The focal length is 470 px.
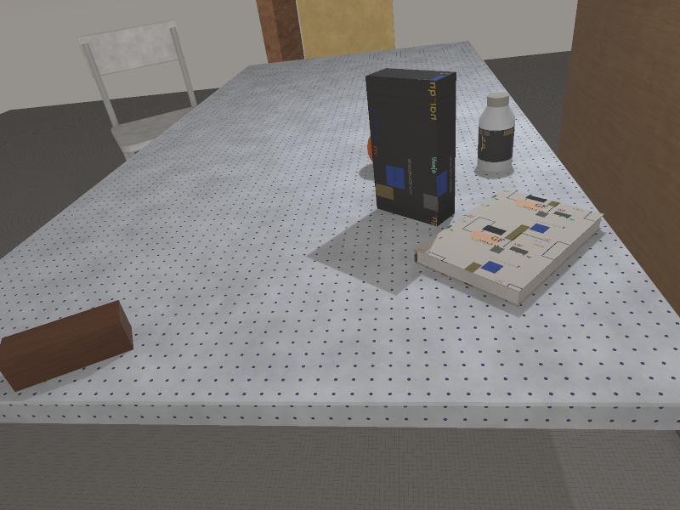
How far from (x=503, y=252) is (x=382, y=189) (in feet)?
0.636

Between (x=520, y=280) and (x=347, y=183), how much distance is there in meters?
0.354

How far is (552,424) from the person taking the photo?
0.358 m

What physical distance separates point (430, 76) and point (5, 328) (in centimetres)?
54.1

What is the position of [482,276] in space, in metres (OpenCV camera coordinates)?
(0.139, 0.021, 0.457)

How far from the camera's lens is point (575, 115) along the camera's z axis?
160.1cm

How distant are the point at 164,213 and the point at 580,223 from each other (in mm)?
572

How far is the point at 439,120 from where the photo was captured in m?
0.517

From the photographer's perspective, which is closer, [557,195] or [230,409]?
[230,409]

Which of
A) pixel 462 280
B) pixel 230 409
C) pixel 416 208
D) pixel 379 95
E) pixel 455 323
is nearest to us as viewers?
pixel 230 409

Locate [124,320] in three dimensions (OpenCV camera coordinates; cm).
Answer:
(-21.2, 6.5, 46.1)

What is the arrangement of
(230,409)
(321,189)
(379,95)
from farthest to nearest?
(321,189), (379,95), (230,409)

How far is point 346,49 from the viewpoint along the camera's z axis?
228.9 centimetres

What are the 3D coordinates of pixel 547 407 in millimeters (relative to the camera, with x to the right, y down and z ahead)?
(155, 114, 349)

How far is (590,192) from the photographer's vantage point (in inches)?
59.24

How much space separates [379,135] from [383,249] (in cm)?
14.3

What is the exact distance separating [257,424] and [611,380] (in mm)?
285

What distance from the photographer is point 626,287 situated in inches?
17.54

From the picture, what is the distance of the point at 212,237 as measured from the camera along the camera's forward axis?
633 millimetres

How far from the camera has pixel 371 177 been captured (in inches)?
29.06

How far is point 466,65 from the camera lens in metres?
1.306

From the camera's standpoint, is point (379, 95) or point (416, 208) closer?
point (379, 95)

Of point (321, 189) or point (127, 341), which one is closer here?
point (127, 341)
